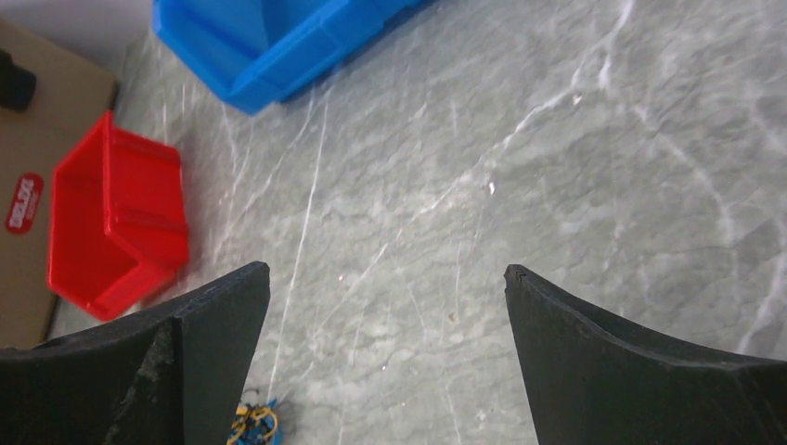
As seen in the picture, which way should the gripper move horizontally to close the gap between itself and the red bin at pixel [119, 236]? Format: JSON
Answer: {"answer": "left"}
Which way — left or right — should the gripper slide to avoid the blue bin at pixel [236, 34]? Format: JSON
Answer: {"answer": "right"}
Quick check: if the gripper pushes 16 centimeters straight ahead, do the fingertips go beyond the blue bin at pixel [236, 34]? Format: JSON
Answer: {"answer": false}
